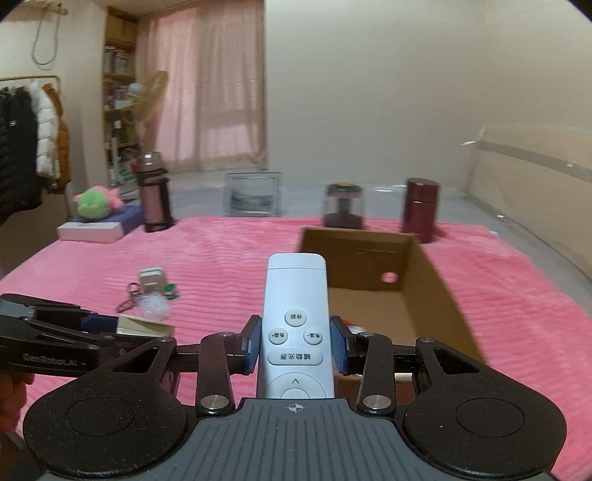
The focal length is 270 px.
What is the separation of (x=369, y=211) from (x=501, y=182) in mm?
777

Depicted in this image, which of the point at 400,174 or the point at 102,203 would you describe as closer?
the point at 102,203

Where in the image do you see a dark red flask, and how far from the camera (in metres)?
[420,209], 0.761 metres

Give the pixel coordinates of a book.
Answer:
[92, 232]

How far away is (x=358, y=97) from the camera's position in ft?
4.353

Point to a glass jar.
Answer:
[342, 205]

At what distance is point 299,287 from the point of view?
0.159 m

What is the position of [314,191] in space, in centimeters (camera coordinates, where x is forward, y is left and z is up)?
(138.9, -10.8, 32.7)

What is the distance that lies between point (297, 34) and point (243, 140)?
1.144m

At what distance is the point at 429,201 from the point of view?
746 millimetres

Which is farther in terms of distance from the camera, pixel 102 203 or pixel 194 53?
pixel 194 53

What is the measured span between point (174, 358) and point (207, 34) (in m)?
2.719

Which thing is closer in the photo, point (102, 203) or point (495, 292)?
point (495, 292)

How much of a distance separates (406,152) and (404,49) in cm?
63.6

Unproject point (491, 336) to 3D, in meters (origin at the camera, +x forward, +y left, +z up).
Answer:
(0.402, -0.368, -0.150)

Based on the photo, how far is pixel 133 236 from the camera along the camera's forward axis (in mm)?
887

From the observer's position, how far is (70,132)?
1.434 m

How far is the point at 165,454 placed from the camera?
1.45 inches

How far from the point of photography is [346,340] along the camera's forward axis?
10.8cm

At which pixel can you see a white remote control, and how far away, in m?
[296,318], 0.144 m

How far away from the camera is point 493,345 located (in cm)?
38.3

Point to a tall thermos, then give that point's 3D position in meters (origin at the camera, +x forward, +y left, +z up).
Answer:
(154, 198), at (0.893, 0.499, 0.203)
